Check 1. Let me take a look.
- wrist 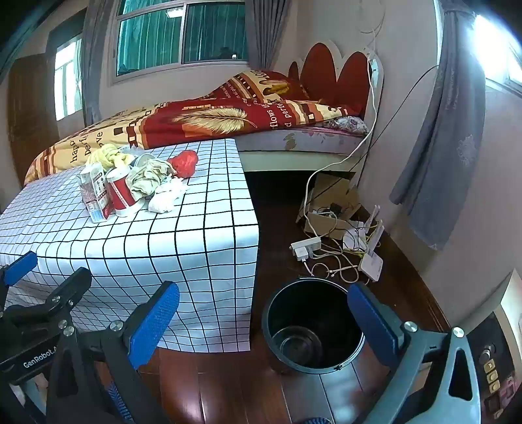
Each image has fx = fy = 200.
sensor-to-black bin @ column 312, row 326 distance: 55 centimetres.
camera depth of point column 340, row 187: 105 centimetres.
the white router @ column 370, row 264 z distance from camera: 77 centimetres.
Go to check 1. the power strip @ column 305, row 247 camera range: 83 centimetres.
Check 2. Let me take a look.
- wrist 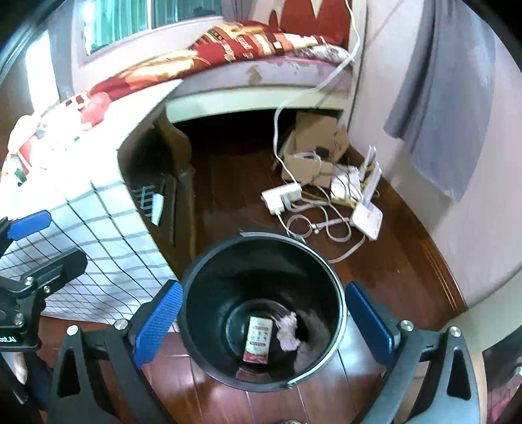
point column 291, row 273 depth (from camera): 37 centimetres.
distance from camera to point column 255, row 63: 53 centimetres.
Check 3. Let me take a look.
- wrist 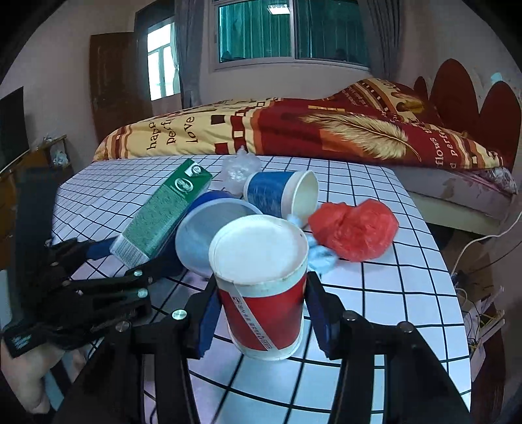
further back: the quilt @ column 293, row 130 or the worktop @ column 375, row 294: The quilt.
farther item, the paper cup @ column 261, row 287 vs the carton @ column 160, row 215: The carton.
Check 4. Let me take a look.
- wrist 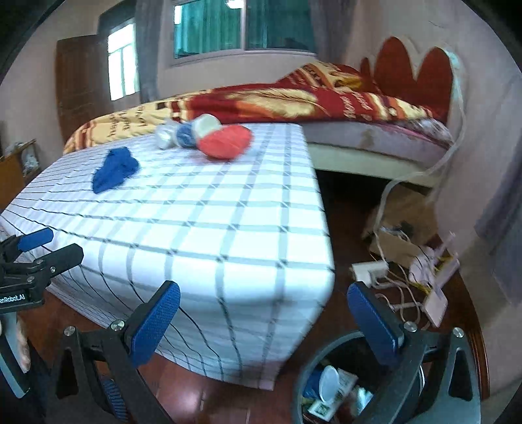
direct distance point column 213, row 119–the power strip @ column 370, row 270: 63 centimetres.
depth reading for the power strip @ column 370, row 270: 59 centimetres.
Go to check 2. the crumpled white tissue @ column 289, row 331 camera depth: 41 centimetres.
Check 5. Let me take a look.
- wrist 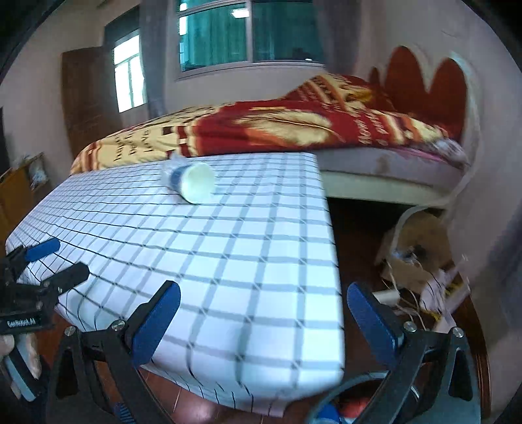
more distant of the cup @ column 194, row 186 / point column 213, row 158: Point column 213, row 158.
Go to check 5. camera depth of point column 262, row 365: 13 centimetres.
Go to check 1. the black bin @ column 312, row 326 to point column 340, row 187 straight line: 77 centimetres.
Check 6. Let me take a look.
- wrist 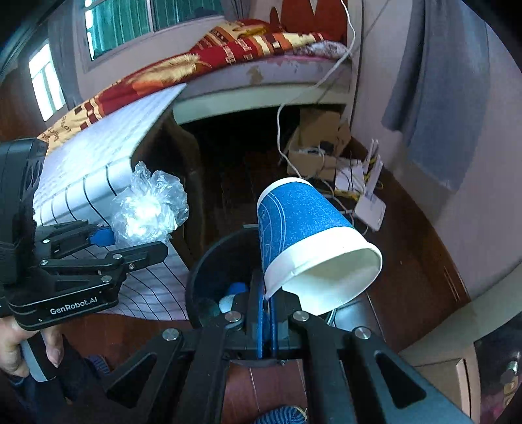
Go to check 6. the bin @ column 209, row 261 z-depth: 34 centimetres.
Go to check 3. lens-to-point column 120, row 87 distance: 154 centimetres.
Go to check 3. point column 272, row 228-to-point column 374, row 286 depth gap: 6 centimetres.
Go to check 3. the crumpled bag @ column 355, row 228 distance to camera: 17 centimetres.
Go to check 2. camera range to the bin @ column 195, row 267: 29 centimetres.
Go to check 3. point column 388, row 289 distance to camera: 16 centimetres.
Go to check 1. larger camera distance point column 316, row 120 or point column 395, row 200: Point column 316, row 120.
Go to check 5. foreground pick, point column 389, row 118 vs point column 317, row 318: Point column 317, row 318.
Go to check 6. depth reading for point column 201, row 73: 52 centimetres.
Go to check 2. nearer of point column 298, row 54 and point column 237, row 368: Point column 237, row 368.
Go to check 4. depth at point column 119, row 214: 20 centimetres.
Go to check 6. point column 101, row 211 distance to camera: 21 centimetres.
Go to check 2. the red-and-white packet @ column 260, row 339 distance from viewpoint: 40 centimetres.
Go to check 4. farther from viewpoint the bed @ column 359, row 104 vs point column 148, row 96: Point column 148, row 96.
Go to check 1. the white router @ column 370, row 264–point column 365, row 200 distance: 42 centimetres.
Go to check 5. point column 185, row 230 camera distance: 28 centimetres.
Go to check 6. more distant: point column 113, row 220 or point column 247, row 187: Point column 247, row 187.
